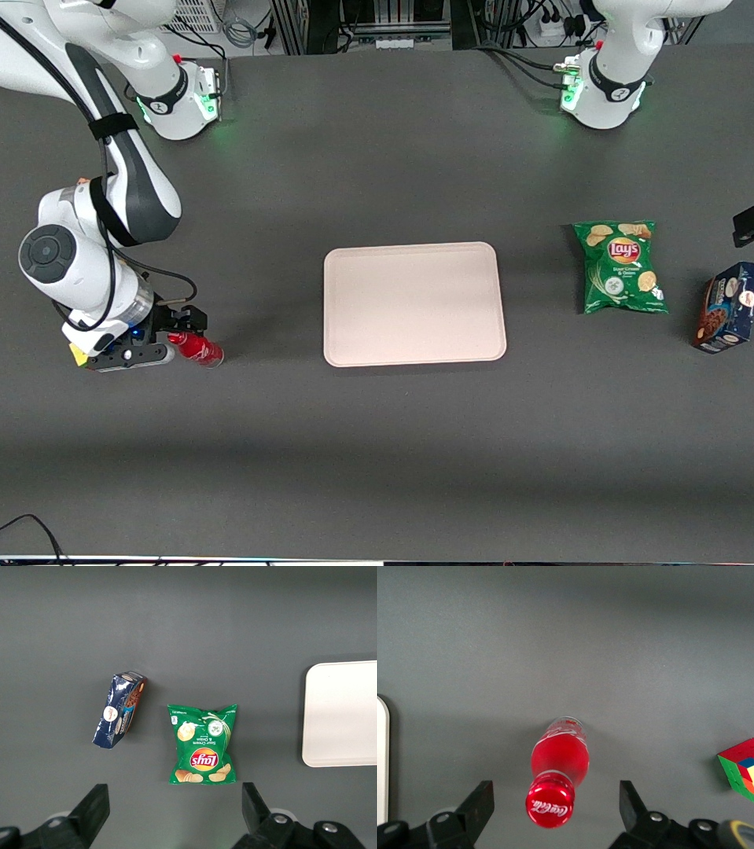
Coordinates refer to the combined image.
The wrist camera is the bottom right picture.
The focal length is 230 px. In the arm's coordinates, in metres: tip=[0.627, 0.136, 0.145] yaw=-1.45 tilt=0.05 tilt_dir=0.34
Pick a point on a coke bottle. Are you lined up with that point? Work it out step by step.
Coke bottle: pixel (557, 769)
Where the gripper would land: (553, 785)
Error right in the image ≈ 0.002 m
Error up in the image ≈ 0.011 m
Image right, in the arm's axes = (cos(yaw), sin(yaw)) = (cos(-1.45), sin(-1.45)) = (0.121, -0.993)
Image up, in the arm's axes = (-sin(yaw), cos(yaw)) = (0.993, 0.121)
Move = error right × image right + error up × image up = 0.002 × (0.121, -0.993) + 0.011 × (0.993, 0.121) = (0.011, -0.001) m
New position = tip + move = (0.627, 0.136) + (0.011, -0.001) = (0.638, 0.135) m
Distance to move = √(0.011² + (-0.001)²) = 0.011 m
Lined up (within 0.02 m)? 0.011 < 0.02, so yes
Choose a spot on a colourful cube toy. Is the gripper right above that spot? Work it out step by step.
Colourful cube toy: pixel (740, 766)
Where the gripper would land: (553, 785)
Error right in the image ≈ 0.214 m
Error up in the image ≈ -0.031 m, ignoring height (the point only appears above the landing spot because of the viewpoint)
Image right, in the arm's axes = (cos(yaw), sin(yaw)) = (cos(-1.45), sin(-1.45)) = (0.121, -0.993)
Image up, in the arm's axes = (-sin(yaw), cos(yaw)) = (0.993, 0.121)
Move = error right × image right + error up × image up = 0.214 × (0.121, -0.993) + (-0.031) × (0.993, 0.121) = (-0.005, -0.216) m
New position = tip + move = (0.627, 0.136) + (-0.005, -0.216) = (0.622, -0.080) m
Distance to move = √((-0.005)² + (-0.216)²) = 0.216 m
Lined up (within 0.02 m)? 0.216 ≥ 0.02, so no
